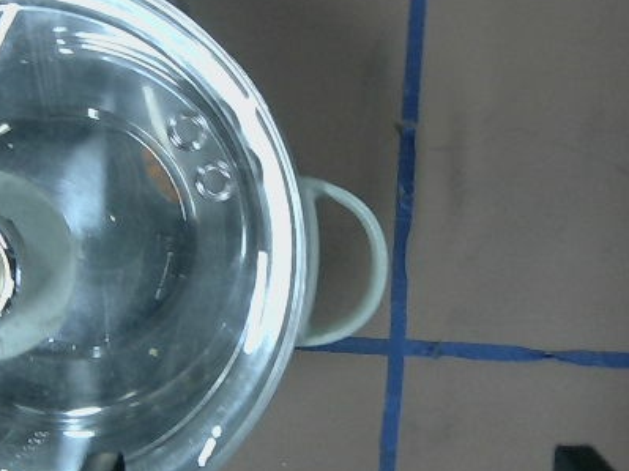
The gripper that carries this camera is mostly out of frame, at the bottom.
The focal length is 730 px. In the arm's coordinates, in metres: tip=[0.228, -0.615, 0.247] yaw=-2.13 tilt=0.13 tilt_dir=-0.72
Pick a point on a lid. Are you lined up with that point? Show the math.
Lid: pixel (19, 191)
Spot straight below the gripper: (295, 315)
Offset right in the image ≈ -0.107 m
Offset up in the image ≈ 0.067 m
Image right, in the arm's axes = (cos(yaw), sin(yaw)) = (cos(-2.13), sin(-2.13)) = (-0.531, -0.848)
Image up, in the arm's axes = (-sin(yaw), cos(yaw)) = (0.848, -0.531)
Move = offset right * image right + offset up * image up = -0.107 * (-0.531, -0.848) + 0.067 * (0.848, -0.531) = (0.114, 0.055) m
Goal = tip + move = (0.228, -0.615) + (0.114, 0.055) = (0.342, -0.560) m
Length of the move = sqrt(0.114^2 + 0.055^2) = 0.127 m
Lined up (within 0.02 m)? 0.127 >= 0.02, so no
